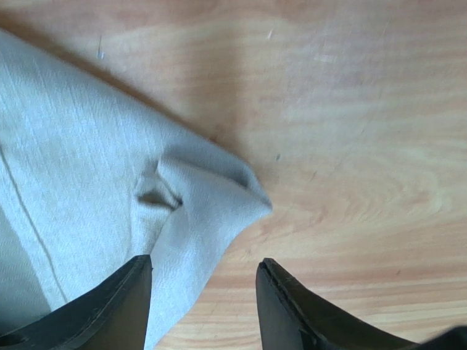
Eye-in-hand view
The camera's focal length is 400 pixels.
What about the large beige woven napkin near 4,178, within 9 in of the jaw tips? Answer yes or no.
yes
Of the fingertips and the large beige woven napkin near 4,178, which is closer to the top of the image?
the large beige woven napkin near 4,178
